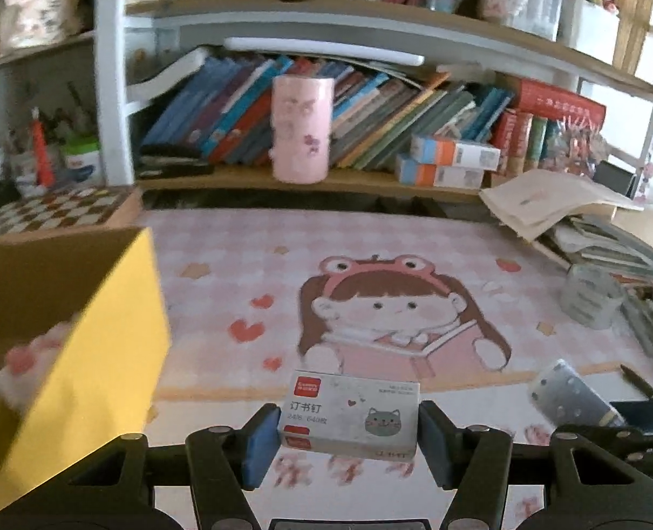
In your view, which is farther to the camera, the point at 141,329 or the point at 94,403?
the point at 141,329

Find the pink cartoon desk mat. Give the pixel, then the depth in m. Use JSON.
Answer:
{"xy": [220, 265], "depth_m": 0.458}

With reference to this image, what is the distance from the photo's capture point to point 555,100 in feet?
2.040

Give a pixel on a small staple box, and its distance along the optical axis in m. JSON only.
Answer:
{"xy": [351, 415], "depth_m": 0.122}

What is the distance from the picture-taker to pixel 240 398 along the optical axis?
29.3cm

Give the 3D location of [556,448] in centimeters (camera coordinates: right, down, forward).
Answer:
(5.4, 4.2, 7.6)

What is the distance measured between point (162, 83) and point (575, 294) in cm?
63.7

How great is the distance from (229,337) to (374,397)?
24.8 centimetres

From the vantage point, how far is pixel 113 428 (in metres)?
0.207

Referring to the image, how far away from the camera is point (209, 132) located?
62.2 cm

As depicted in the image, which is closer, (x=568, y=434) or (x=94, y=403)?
(x=568, y=434)

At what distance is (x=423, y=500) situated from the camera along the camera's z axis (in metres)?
0.224

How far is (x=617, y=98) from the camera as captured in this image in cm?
73.1

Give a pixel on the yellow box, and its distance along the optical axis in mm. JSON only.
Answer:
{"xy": [95, 330], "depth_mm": 200}

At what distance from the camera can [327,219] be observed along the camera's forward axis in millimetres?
583

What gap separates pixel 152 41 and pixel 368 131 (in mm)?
473

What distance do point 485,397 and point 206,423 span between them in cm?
22.6

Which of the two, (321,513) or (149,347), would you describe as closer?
(321,513)

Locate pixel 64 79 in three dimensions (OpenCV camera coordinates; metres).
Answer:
(-0.586, -0.433, 0.693)

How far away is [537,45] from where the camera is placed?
0.492 meters
